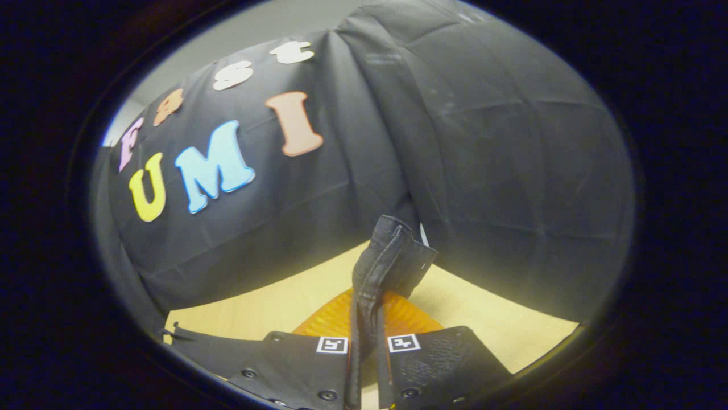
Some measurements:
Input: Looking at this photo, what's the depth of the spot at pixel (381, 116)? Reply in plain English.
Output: The distance between the lens and the spot at pixel (381, 116) is 676 millimetres.
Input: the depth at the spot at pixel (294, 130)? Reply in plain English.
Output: From the viewpoint of this photo, the spot at pixel (294, 130) is 572 millimetres away.
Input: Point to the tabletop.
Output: (273, 307)
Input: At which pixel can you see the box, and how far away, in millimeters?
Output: The camera can't see the box from here.
